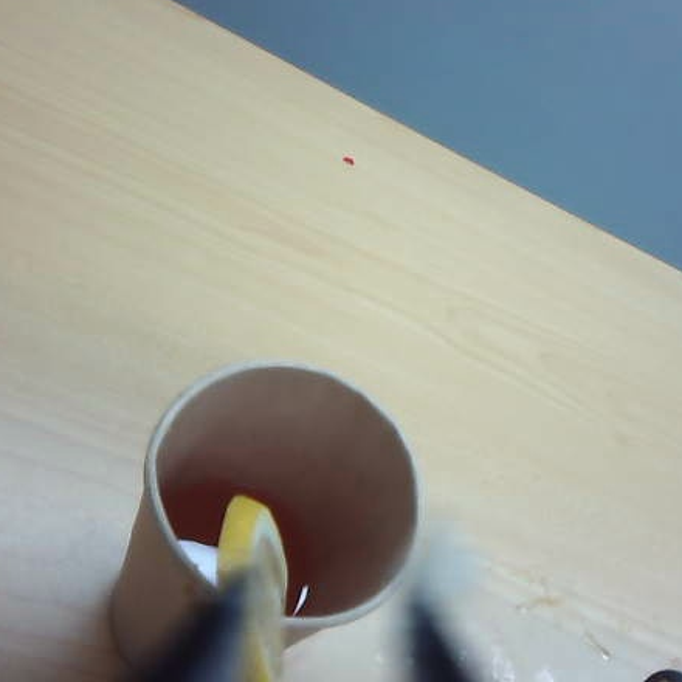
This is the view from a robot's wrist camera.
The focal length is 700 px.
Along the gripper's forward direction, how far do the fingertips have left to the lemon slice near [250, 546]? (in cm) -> That'd be 3.7cm.
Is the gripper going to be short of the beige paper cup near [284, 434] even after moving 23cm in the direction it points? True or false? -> false
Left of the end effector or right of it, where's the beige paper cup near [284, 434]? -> Left, as far as I can tell.
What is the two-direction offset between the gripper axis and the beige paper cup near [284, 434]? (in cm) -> You'd move 2.6cm to the left and 6.0cm down.
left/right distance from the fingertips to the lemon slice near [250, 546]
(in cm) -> Close to 2.0cm to the left.
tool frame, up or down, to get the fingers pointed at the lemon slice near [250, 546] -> Move the gripper down.
